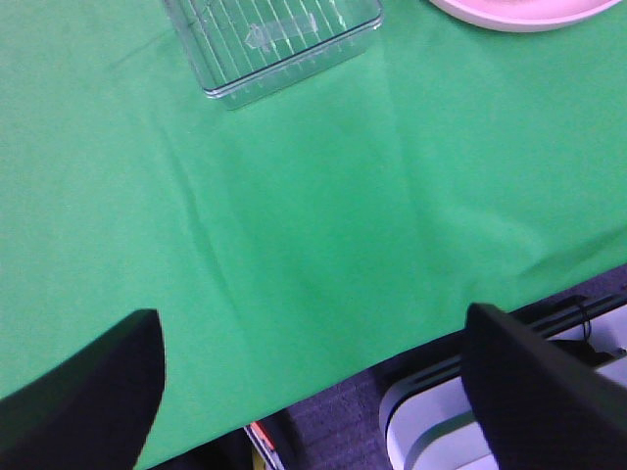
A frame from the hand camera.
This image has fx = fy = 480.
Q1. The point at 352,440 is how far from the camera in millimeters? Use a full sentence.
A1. Relative to the camera, the point at 352,440 sits at a depth of 969 millimeters.

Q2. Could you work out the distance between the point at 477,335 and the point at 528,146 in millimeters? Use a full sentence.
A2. Between the point at 477,335 and the point at 528,146, the distance is 283 millimeters.

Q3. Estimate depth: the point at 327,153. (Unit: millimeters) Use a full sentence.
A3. The estimated depth of the point at 327,153 from the camera is 361 millimeters.

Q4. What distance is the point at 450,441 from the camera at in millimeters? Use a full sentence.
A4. The depth of the point at 450,441 is 540 millimeters.

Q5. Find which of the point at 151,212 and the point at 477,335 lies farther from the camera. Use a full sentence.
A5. Comparing how far the point at 151,212 and the point at 477,335 are from the camera, the farther is the point at 151,212.

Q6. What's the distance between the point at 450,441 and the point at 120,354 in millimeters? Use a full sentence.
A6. The Euclidean distance from the point at 450,441 to the point at 120,354 measures 533 millimeters.

